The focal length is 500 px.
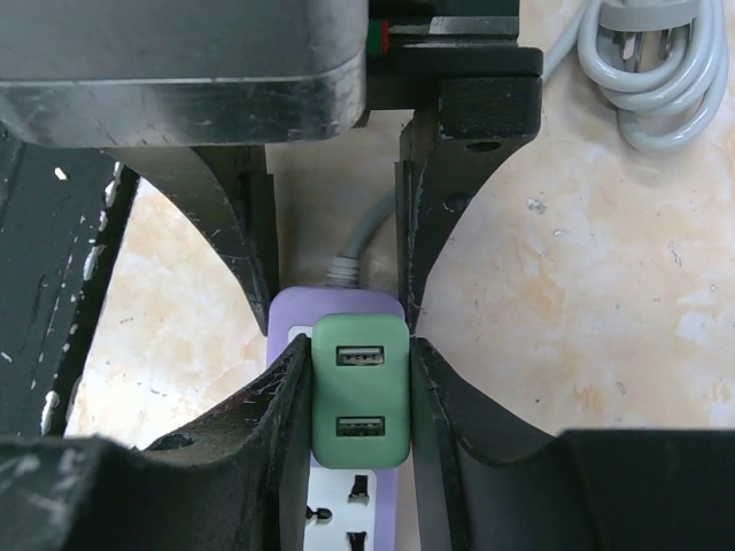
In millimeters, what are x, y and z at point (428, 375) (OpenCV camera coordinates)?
(13, 21, 106)

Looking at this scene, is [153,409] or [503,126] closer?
[503,126]

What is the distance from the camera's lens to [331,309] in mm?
175

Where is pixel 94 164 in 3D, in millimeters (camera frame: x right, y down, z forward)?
(-114, -46, 209)

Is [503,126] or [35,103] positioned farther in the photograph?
[503,126]

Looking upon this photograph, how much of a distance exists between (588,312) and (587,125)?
8.1cm

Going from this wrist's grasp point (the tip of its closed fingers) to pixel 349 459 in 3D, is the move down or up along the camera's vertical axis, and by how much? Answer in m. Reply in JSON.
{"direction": "down", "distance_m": 0.024}

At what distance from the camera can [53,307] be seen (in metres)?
0.21

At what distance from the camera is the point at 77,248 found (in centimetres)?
20.7

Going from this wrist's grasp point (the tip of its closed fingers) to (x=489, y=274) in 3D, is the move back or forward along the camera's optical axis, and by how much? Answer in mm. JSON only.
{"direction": "forward", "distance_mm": 60}

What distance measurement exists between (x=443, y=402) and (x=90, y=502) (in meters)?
0.07

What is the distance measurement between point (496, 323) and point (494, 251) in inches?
1.18

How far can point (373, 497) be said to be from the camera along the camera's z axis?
165 millimetres

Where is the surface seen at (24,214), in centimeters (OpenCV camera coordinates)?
(-14.2, -2.5, 20.7)

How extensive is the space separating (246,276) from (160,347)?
0.225 feet

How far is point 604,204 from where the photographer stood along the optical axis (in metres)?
0.21

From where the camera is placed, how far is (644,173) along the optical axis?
0.21m

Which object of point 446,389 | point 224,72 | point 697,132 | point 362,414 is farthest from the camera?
point 697,132

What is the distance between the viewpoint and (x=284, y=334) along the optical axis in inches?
6.90

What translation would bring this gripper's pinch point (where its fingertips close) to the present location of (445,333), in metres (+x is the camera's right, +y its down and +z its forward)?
(0.033, 0.003, 0.059)

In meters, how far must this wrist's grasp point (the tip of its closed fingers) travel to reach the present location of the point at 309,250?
0.07

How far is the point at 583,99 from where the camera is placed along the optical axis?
0.21 m

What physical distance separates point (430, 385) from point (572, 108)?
16.3 cm

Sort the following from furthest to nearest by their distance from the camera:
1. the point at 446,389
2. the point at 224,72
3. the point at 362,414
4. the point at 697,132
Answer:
the point at 697,132
the point at 362,414
the point at 446,389
the point at 224,72

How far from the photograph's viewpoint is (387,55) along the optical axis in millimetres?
94

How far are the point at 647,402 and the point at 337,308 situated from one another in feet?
0.46

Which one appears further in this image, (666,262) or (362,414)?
(666,262)
